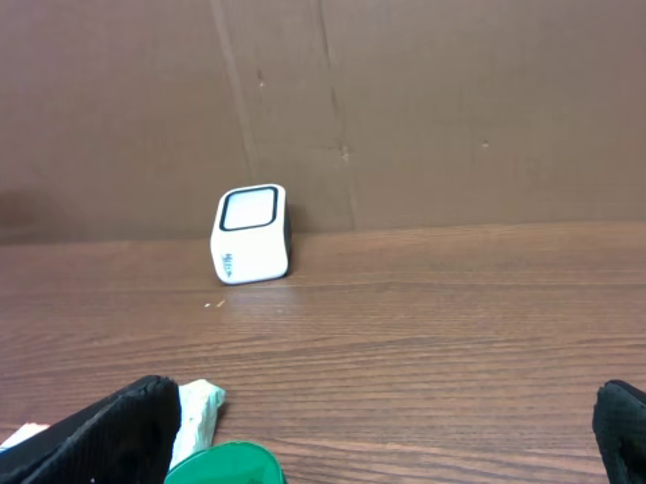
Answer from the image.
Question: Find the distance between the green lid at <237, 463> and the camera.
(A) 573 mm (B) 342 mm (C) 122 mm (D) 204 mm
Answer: D

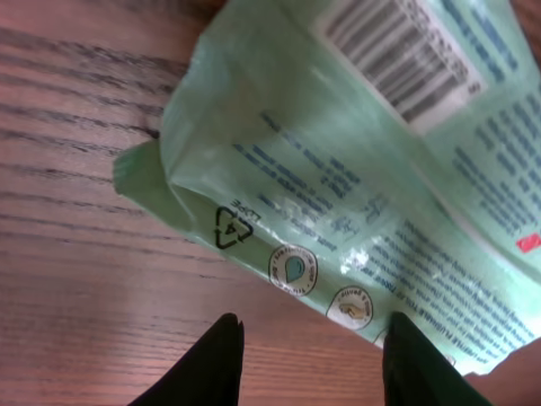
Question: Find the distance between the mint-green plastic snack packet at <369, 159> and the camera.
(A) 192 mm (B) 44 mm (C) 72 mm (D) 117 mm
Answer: C

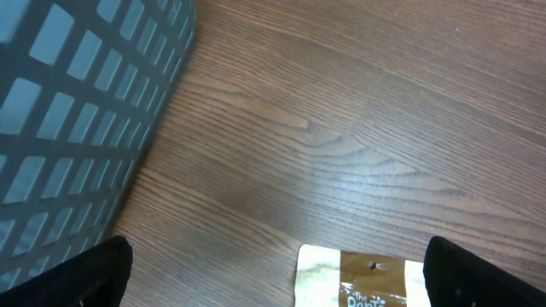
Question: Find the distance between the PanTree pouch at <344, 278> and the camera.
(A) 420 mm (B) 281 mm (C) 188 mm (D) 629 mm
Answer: B

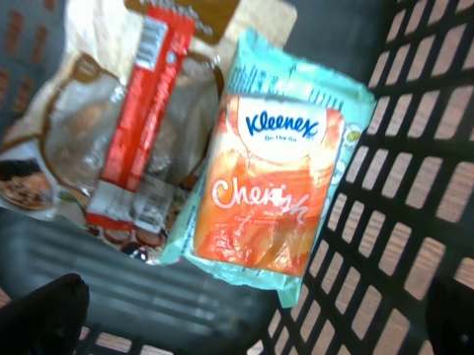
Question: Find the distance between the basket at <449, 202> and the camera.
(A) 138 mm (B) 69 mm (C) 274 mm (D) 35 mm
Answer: A

